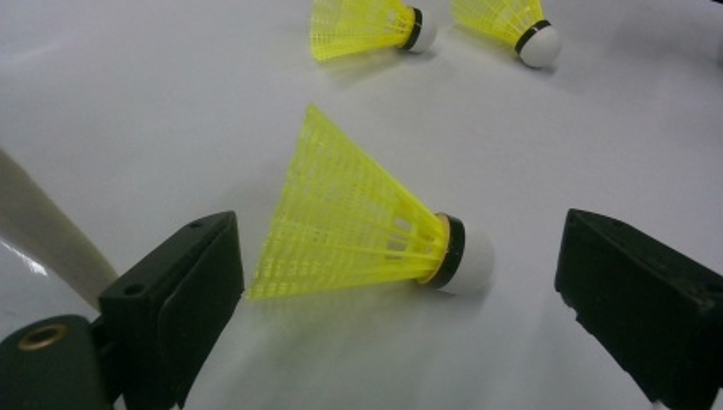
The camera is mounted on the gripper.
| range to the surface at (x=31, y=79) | 20.1 cm |
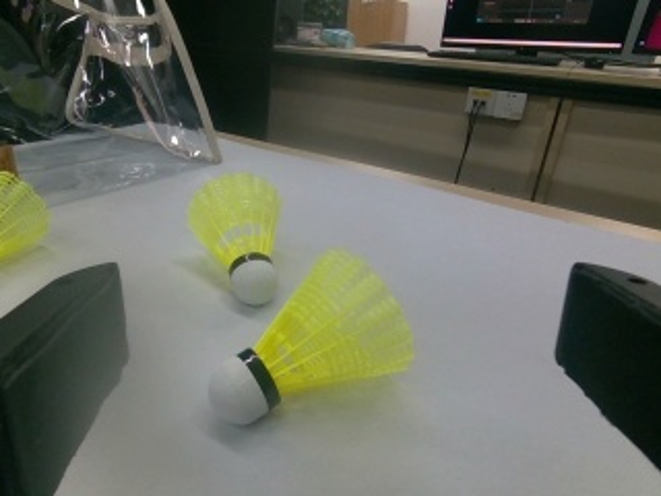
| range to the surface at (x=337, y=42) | 179.3 cm |
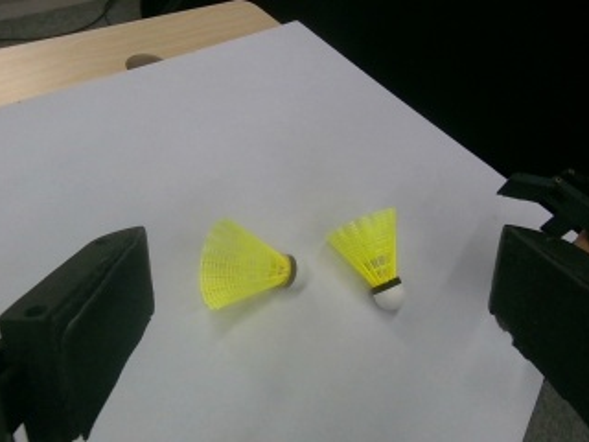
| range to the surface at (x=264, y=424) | 26.3 cm |
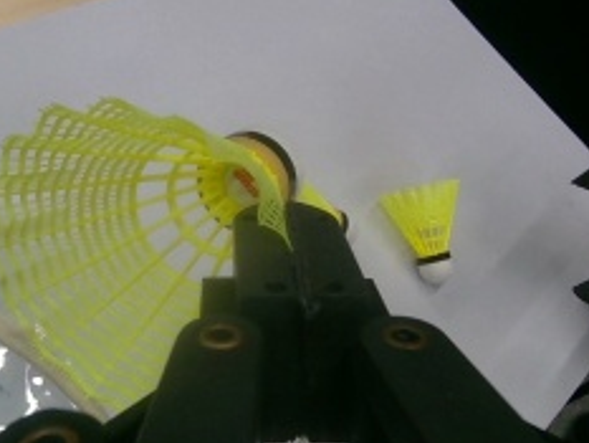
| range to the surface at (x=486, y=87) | 60.5 cm |
